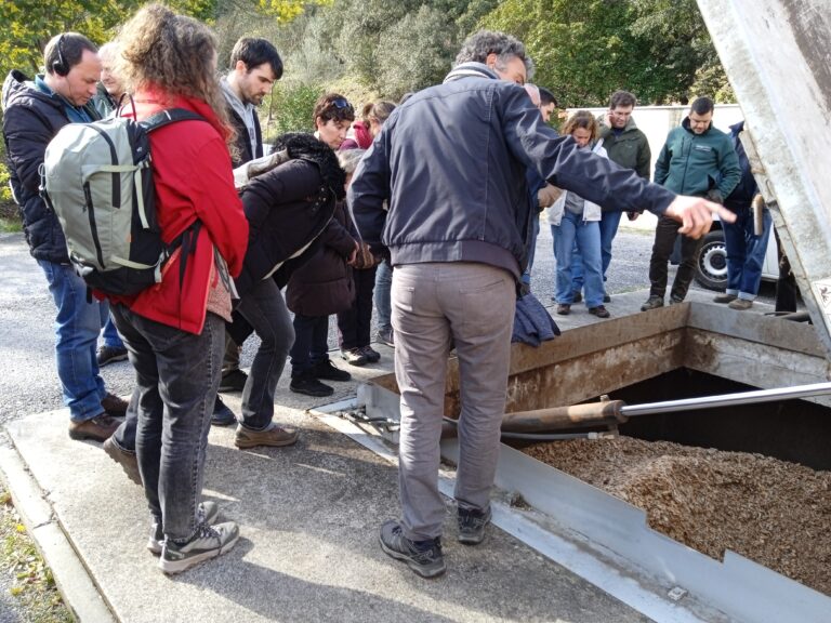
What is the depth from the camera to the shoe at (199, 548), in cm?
227.3
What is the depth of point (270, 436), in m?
2.970
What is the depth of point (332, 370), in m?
3.984
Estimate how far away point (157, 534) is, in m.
2.245
